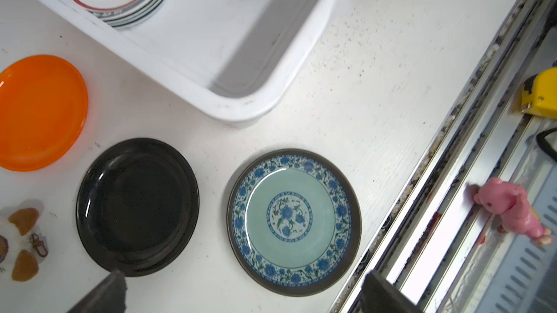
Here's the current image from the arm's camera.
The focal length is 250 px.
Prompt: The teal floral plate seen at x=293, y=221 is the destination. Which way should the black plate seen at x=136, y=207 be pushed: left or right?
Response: Right

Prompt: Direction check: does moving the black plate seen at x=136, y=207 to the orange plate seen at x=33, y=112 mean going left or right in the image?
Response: Left

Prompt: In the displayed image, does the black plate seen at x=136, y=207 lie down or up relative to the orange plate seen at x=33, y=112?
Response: Down

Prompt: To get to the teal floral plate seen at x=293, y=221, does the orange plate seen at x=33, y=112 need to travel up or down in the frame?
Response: Down

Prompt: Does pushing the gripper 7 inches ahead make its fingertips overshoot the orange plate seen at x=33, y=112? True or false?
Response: False

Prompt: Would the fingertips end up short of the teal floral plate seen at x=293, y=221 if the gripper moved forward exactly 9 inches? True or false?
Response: False

